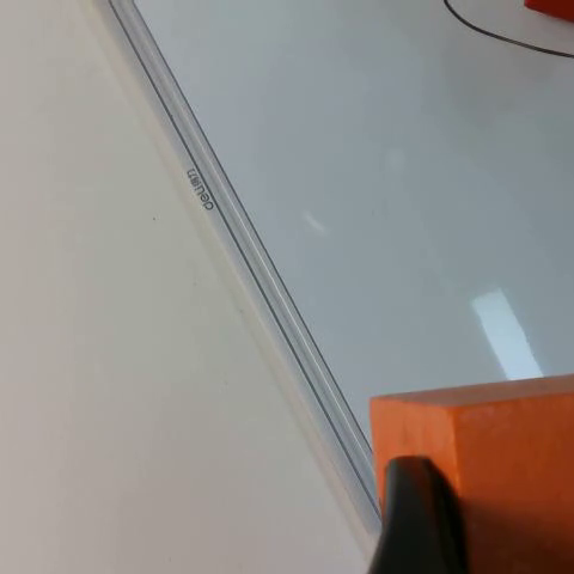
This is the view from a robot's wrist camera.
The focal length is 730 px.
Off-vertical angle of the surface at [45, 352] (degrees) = 90
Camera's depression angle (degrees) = 75
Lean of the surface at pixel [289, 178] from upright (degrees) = 89
